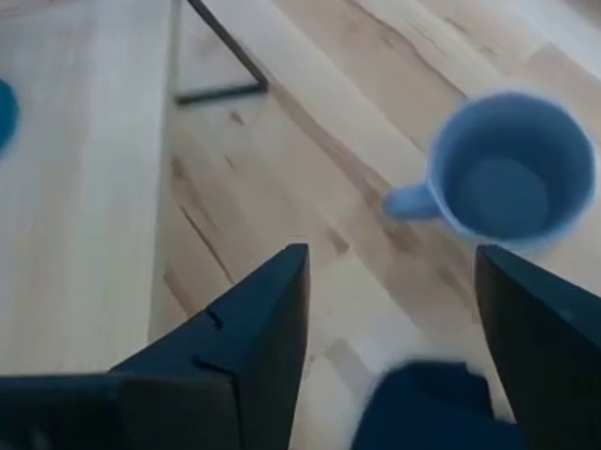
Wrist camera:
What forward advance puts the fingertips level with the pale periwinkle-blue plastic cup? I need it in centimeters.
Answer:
Roughly 23.6 cm
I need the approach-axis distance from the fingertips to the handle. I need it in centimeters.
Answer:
Roughly 17.5 cm
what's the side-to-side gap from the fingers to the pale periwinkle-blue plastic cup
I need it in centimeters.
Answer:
Right by 9.4 cm
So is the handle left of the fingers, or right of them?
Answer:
Right
